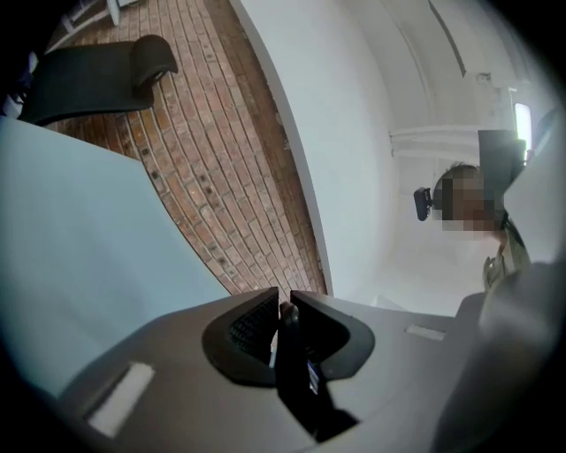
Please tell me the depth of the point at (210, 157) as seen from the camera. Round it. 51 cm
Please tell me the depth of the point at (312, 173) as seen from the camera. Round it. 66 cm
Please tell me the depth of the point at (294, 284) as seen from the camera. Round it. 102 cm
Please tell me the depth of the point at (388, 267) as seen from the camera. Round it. 191 cm
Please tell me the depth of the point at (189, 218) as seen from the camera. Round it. 53 cm
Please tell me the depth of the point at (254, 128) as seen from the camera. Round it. 58 cm
